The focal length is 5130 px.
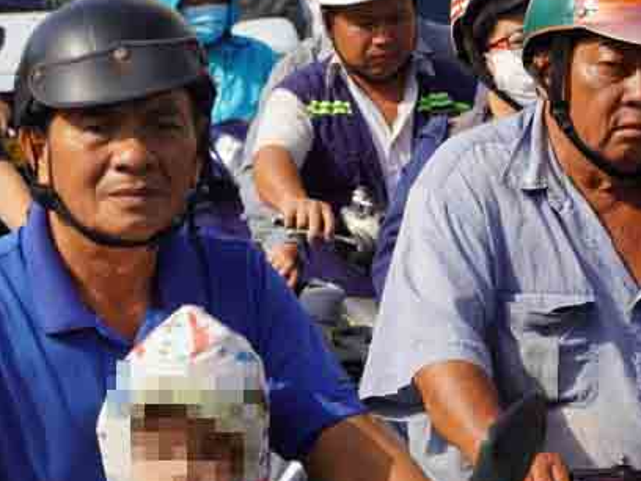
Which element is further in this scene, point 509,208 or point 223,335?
point 509,208

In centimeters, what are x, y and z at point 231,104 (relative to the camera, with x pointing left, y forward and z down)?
(31, 1788, -47)

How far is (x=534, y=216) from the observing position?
8972 mm

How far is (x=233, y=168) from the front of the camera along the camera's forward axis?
53.3ft

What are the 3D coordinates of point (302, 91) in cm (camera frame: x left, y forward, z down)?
(5, 1392, -40)

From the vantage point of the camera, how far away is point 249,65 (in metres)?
18.2

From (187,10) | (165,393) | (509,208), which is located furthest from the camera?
(187,10)

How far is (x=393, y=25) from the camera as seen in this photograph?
1395 cm

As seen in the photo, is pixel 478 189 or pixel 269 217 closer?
pixel 478 189

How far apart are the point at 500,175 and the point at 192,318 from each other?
2634mm

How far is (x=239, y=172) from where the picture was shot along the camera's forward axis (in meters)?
15.9

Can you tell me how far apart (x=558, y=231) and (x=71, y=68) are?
6.88 ft

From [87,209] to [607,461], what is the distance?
1811 millimetres

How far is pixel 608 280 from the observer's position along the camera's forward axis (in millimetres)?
8914

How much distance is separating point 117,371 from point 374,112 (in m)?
7.10

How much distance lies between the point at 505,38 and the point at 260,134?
4.67ft

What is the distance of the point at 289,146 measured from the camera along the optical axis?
44.9 feet

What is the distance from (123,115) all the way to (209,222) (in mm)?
6979

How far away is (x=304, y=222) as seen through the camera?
42.5ft

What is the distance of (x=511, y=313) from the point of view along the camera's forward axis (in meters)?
8.92

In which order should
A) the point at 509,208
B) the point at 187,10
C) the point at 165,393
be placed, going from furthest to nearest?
the point at 187,10, the point at 509,208, the point at 165,393

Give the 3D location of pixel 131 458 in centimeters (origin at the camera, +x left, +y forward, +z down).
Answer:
(24, 638, 27)

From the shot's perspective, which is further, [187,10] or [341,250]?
[187,10]
